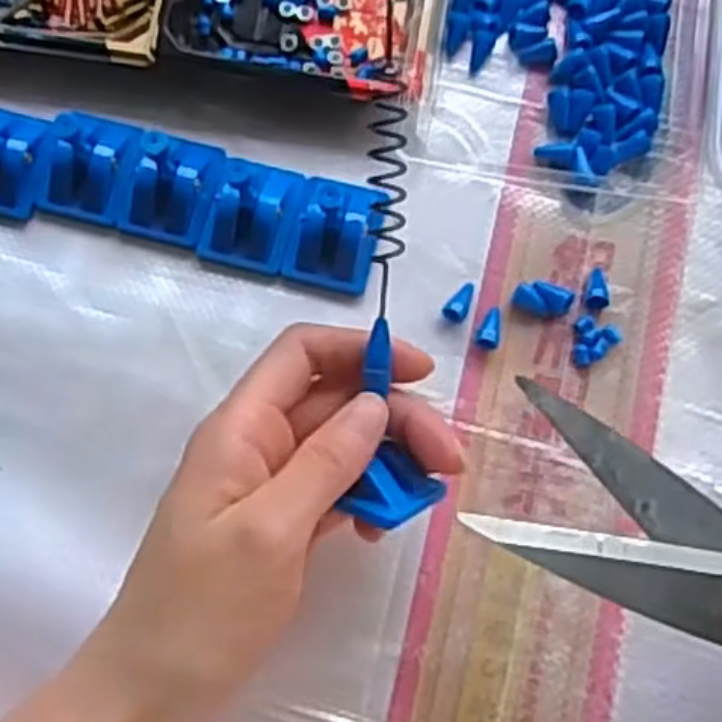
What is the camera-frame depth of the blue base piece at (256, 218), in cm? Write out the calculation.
Edges: (268, 166), (233, 272)
True span parallel to the image plane ≈ 4.3 cm
Apparent span = √((268 − 233)² + (272 − 166)²) = 112 px
Focal length ≈ 1020 px
Depth = focal length × true span / apparent span = 1020 × 4.3 / 112 = 39.2 cm
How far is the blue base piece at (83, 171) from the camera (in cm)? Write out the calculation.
Edges: (100, 118), (74, 222)
True span parallel to the image plane ≈ 4.3 cm
Apparent span = √((100 − 74)² + (222 − 118)²) = 107 px
Depth = focal length × true span / apparent span = 1020 × 4.3 / 107 = 41.0 cm
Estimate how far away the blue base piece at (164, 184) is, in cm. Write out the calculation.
Edges: (184, 139), (153, 244)
True span parallel to the image plane ≈ 4.3 cm
Apparent span = √((184 − 153)² + (244 − 139)²) = 109 px
Depth = focal length × true span / apparent span = 1020 × 4.3 / 109 = 40.2 cm
